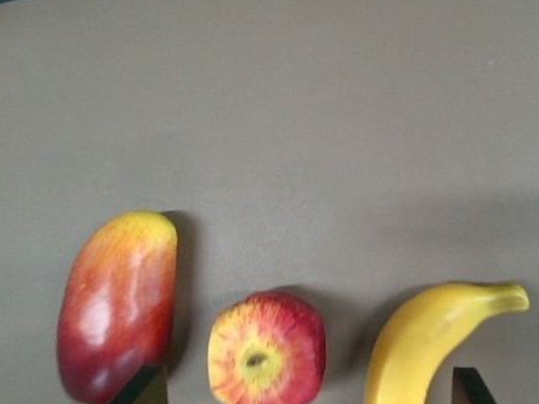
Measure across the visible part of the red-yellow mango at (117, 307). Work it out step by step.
True size ≈ 6.1 cm
Edge pixels: (63, 303), (172, 313)
Size in the image = √((172 − 63)² + (313 − 303)²) = 109 px
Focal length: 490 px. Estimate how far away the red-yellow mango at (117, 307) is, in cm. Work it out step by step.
Depth = focal length × true size / size in the image = 490 × 6.1 / 109 = 27.4 cm
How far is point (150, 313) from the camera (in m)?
0.28
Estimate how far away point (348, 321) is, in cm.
31.9
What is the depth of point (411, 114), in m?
0.32
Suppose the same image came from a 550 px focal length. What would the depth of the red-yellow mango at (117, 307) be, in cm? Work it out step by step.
Depth = focal length × true size / size in the image = 550 × 6.1 / 109 = 30.8 cm
